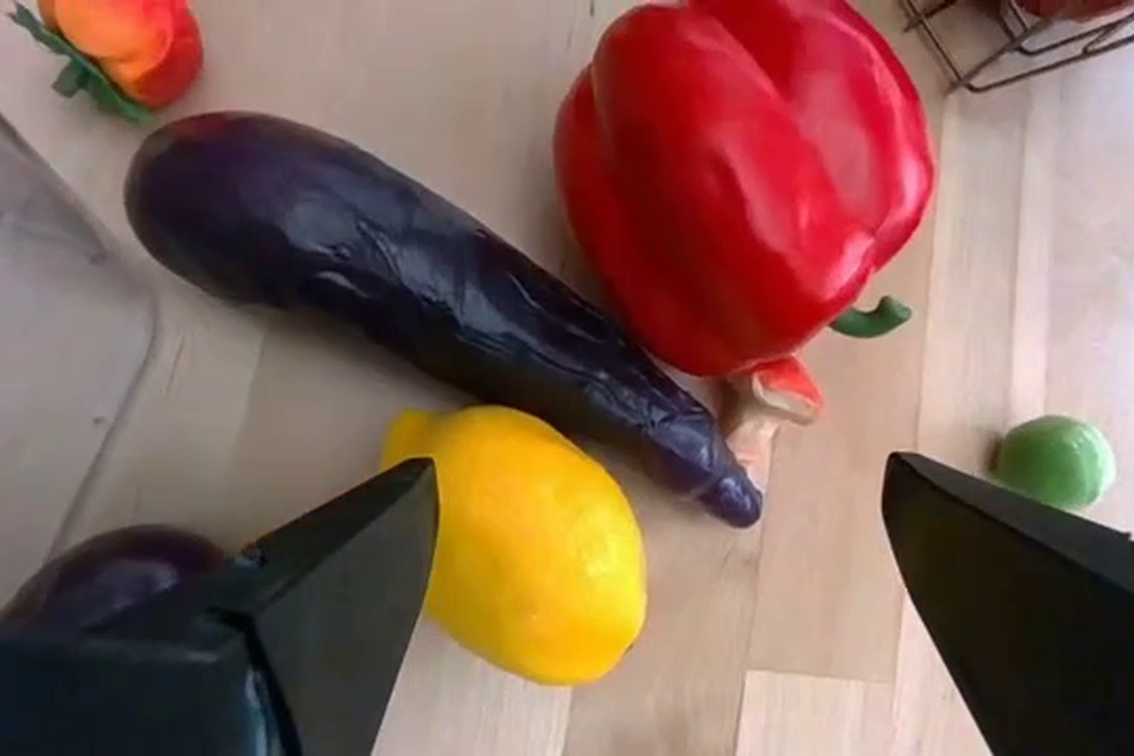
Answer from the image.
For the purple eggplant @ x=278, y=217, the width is 0.035 m.
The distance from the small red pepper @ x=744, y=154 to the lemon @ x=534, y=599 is 0.096 m.
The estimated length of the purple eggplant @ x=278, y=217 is 0.138 m.
